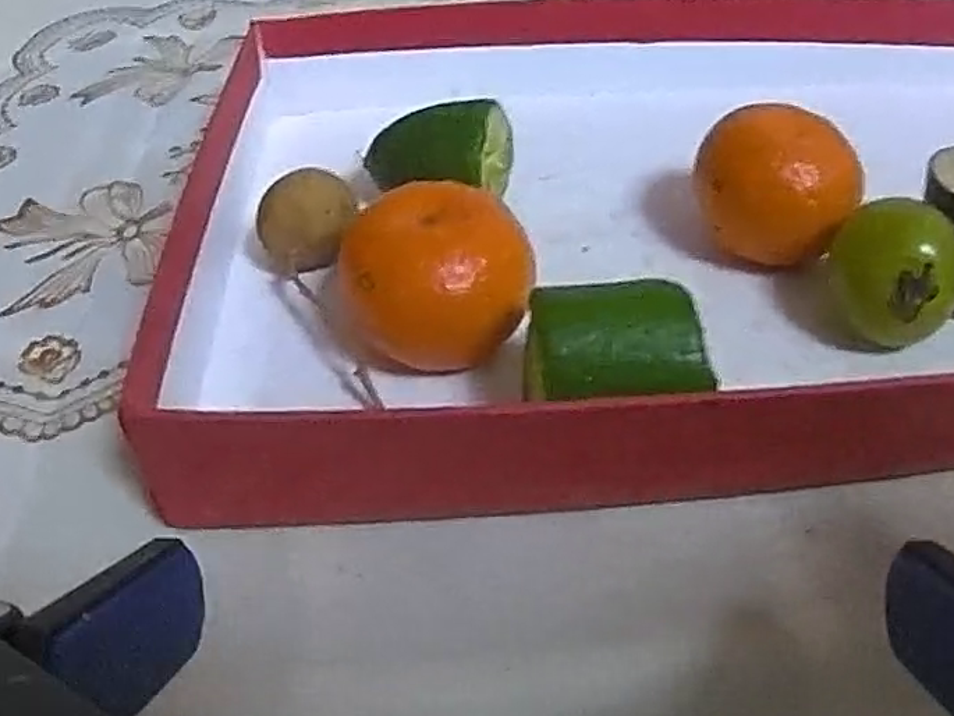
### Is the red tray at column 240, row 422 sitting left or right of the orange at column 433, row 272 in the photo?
Left.

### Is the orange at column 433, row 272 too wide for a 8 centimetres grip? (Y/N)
N.

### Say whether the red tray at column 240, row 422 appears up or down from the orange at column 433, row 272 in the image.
Down.

